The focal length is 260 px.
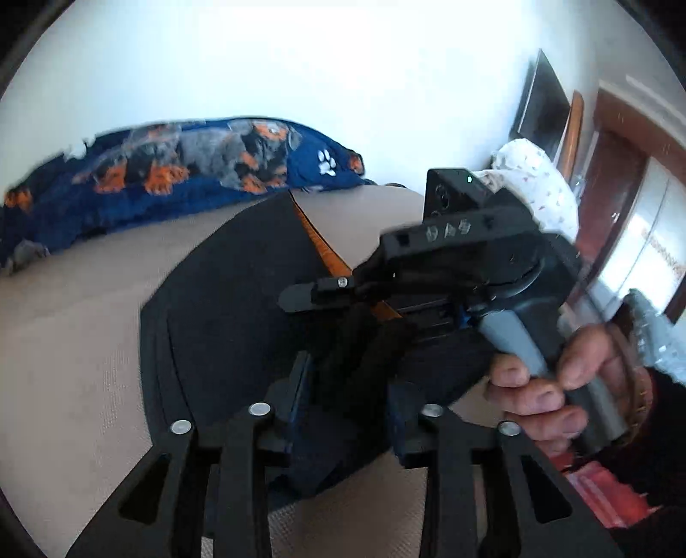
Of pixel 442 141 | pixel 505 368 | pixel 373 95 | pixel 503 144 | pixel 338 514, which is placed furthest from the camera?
pixel 503 144

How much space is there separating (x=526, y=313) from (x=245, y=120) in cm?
58.1

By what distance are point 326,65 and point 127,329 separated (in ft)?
2.309

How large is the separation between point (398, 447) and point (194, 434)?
64 mm

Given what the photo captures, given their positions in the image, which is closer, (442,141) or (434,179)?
(434,179)

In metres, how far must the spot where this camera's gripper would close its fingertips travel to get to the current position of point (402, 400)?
0.047

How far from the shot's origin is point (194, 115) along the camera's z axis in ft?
1.407

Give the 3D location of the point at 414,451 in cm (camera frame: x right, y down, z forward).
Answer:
(2.1, 4.6, 6.6)

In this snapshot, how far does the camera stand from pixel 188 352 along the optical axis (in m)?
0.201

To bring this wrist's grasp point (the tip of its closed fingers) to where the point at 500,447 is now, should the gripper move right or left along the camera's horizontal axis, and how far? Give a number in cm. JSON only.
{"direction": "right", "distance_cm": 4.7}

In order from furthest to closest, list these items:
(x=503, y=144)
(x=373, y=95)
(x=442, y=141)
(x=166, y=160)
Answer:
(x=503, y=144)
(x=442, y=141)
(x=373, y=95)
(x=166, y=160)

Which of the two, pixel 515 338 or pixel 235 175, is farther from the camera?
pixel 235 175

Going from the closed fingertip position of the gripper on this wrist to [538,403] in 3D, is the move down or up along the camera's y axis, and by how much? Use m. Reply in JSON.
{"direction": "down", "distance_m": 0.022}

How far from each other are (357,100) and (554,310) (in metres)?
0.737

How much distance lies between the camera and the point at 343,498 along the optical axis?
15.8 centimetres

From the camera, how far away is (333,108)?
0.594 meters

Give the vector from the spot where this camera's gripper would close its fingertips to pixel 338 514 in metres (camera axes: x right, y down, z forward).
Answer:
(-0.003, 0.126, 0.016)

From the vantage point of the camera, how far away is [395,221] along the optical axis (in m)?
0.547

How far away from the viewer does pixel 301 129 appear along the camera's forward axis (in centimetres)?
53.2

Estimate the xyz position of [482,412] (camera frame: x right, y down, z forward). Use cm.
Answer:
(14.4, 12.2, 22.8)

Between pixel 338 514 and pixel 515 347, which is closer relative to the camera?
pixel 515 347

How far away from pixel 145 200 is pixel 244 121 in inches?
10.09

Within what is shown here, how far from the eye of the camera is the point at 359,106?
2.043 feet

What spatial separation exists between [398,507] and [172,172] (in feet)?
1.802

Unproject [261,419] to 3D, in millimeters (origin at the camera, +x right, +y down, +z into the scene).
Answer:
(-25, 40, 75)

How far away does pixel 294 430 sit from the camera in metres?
0.077

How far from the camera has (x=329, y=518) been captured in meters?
0.142
